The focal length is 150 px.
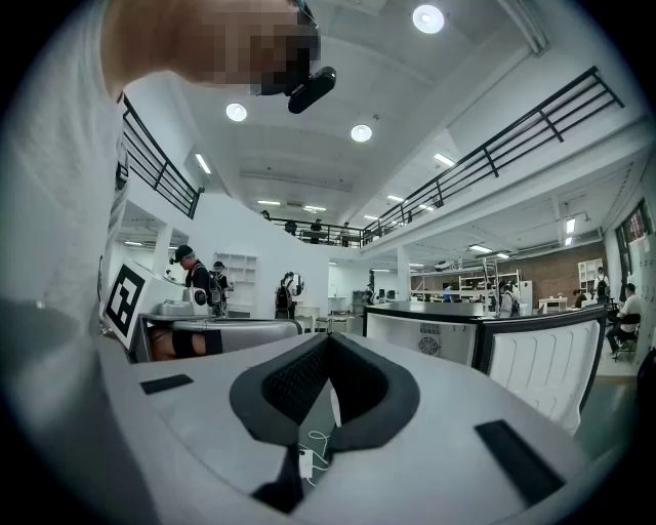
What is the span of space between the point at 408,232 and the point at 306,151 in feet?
11.991

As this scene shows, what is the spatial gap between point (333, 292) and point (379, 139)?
15.719 ft

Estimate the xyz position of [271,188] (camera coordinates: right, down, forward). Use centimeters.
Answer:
(-223.5, -279.9, 554.4)

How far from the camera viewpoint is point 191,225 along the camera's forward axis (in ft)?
11.238

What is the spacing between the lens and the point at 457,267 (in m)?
2.358

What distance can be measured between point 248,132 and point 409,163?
14.866 ft

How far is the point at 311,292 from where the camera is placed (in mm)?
4189

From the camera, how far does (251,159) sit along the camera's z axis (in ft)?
13.890

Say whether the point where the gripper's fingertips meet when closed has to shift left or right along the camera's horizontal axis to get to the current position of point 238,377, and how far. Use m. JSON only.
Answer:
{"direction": "left", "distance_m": 0.034}

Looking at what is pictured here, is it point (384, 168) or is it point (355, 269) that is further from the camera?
point (355, 269)

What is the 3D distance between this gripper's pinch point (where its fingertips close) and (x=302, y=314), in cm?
405.9

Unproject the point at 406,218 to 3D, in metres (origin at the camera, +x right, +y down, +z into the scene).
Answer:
(1.947, -1.027, 3.585)

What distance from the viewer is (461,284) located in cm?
487.6

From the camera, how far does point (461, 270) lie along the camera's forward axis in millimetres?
2242

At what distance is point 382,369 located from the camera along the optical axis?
0.215ft

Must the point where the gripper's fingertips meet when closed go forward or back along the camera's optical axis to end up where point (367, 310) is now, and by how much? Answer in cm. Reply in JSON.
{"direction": "forward", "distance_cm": 50.6}

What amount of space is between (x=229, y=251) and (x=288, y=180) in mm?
3328

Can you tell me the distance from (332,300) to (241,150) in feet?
18.578

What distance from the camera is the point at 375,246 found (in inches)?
178.74

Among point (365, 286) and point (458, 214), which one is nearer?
point (458, 214)

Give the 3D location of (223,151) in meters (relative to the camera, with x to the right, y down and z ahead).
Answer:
(-3.139, -3.268, 3.581)

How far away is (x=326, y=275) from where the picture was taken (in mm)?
4528

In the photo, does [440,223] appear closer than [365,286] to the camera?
Yes

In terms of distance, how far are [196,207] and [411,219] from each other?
5968 millimetres

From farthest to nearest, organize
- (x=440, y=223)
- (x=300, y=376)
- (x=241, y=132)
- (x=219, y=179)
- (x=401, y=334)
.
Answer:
(x=219, y=179), (x=241, y=132), (x=440, y=223), (x=401, y=334), (x=300, y=376)

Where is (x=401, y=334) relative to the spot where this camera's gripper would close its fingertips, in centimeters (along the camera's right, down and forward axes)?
(35.8, 30.9, 56.3)

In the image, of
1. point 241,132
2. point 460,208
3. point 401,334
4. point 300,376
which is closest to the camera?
point 300,376
